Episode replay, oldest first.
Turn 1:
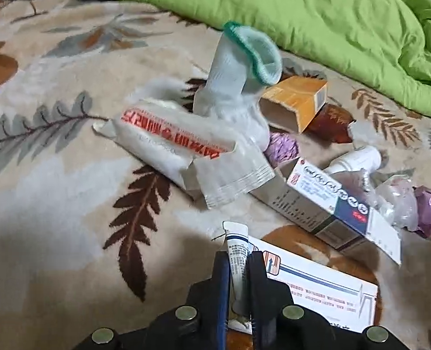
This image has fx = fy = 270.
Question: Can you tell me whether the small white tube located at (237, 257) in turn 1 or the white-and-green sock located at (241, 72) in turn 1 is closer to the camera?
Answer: the small white tube

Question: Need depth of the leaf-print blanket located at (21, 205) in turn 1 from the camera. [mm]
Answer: 139 millimeters

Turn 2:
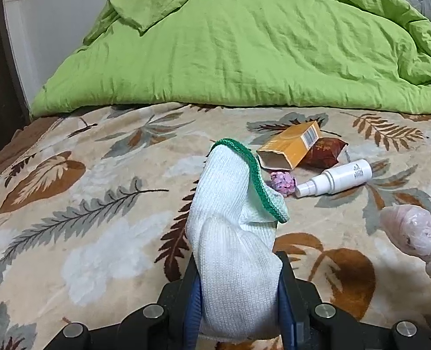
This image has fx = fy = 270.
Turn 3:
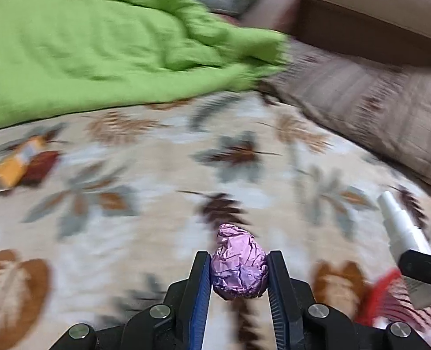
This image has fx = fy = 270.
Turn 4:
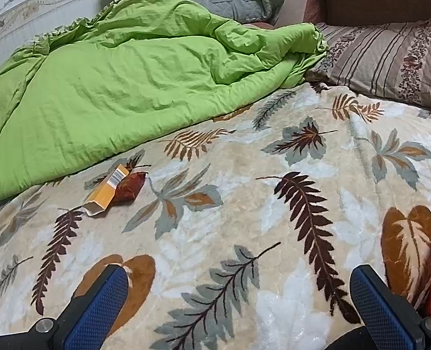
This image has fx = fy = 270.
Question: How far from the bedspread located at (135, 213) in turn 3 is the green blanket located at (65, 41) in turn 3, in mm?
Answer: 492 millimeters

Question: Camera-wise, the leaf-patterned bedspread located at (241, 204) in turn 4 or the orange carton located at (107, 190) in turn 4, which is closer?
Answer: the leaf-patterned bedspread

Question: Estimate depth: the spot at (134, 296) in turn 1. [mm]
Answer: 127 millimeters

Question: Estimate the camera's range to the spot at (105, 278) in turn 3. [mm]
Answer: 232 millimeters

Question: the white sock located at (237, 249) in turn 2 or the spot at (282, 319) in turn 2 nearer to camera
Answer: the spot at (282, 319) in turn 2

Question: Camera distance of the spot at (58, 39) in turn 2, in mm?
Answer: 853 millimeters

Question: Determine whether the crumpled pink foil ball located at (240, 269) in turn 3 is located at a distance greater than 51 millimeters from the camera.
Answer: yes

